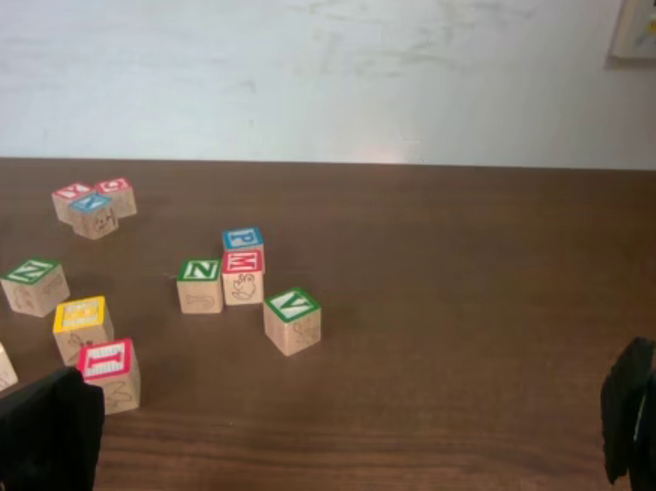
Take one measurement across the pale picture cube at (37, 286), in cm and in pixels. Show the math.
Actual size ≈ 4.4 cm
Endpoints: (11, 304), (62, 270)
Size in the image = √((62 - 11)² + (304 - 270)²) = 61 px
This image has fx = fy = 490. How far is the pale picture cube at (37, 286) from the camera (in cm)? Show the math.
Depth = focal length × actual size / size in the image = 490 × 4.4 / 61 = 35.3 cm
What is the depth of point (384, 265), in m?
0.43
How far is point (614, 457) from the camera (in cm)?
8.9
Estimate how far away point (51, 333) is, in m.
0.35
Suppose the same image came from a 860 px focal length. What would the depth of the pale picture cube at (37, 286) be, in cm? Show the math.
Depth = focal length × actual size / size in the image = 860 × 4.4 / 61 = 62.0 cm
